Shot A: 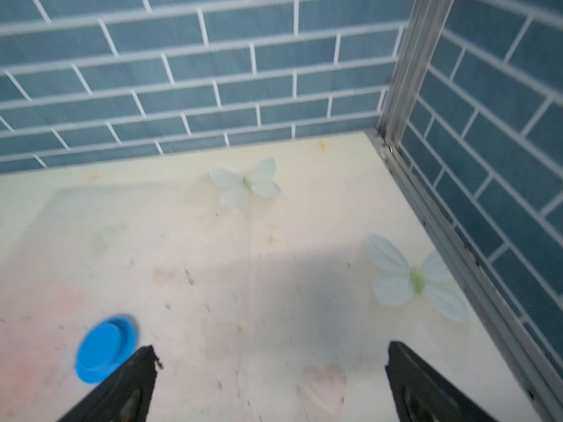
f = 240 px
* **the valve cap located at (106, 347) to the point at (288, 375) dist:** 16.4 centimeters
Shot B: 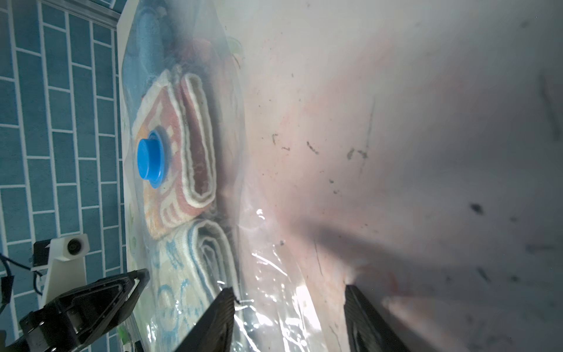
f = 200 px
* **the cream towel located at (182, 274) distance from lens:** 18.0 centimeters
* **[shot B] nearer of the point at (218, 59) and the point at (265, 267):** the point at (265, 267)
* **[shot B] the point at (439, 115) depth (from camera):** 7.1 centimeters
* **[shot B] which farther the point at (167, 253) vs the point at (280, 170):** the point at (167, 253)
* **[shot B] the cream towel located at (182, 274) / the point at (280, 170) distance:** 13.5 centimeters
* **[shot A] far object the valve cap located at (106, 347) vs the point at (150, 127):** the point at (150, 127)
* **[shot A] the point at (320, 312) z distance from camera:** 23.5 centimeters
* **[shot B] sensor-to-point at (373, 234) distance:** 8.8 centimeters
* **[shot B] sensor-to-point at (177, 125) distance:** 16.8 centimeters
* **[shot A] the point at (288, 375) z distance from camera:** 20.1 centimeters
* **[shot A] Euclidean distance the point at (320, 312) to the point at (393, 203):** 18.0 centimeters
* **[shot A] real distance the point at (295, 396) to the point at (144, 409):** 14.7 centimeters
